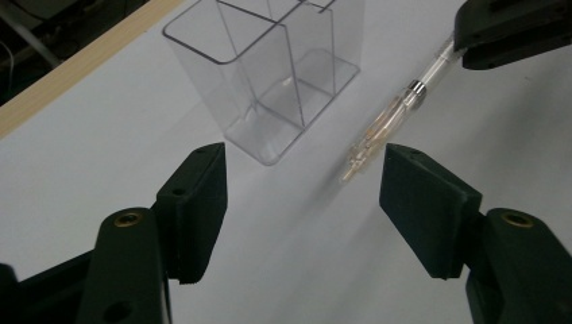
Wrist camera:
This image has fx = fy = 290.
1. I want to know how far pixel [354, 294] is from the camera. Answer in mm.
173
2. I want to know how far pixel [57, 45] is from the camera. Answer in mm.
1558
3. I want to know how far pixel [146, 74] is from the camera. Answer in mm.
312
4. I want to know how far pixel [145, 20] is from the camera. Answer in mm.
406
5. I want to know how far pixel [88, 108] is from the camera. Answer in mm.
301
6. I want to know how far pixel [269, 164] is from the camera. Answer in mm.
227
